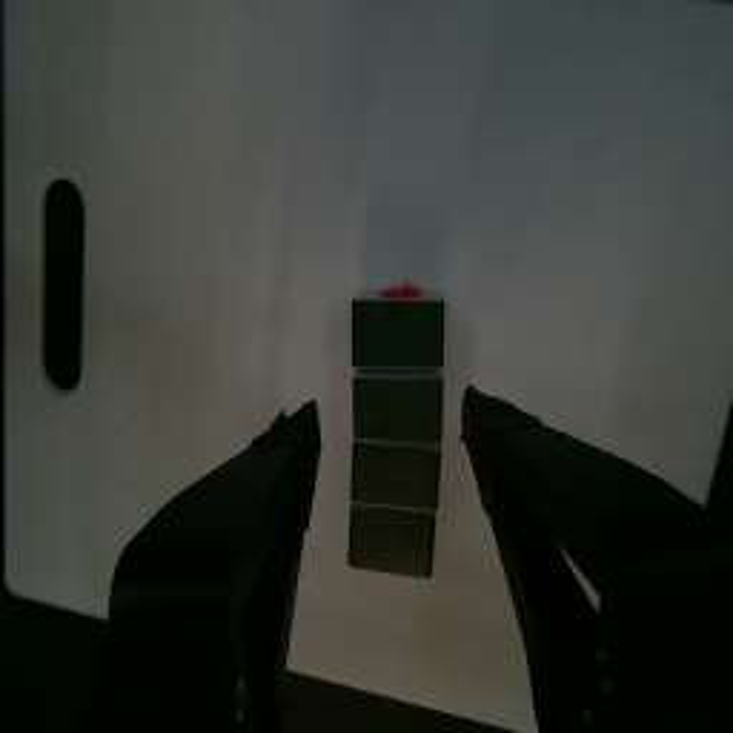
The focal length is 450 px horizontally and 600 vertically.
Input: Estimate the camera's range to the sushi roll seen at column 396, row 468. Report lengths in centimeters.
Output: The depth is 18.1 cm.
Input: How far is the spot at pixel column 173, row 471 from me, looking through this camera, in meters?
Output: The camera is 0.238 m from the spot at pixel column 173, row 471.
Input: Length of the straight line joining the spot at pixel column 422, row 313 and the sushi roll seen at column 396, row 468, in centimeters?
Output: Roughly 4.8 cm in a straight line.
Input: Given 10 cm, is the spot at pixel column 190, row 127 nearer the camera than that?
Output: No
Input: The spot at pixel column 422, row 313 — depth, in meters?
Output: 0.178 m, roughly.
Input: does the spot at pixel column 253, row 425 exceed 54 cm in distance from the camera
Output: No
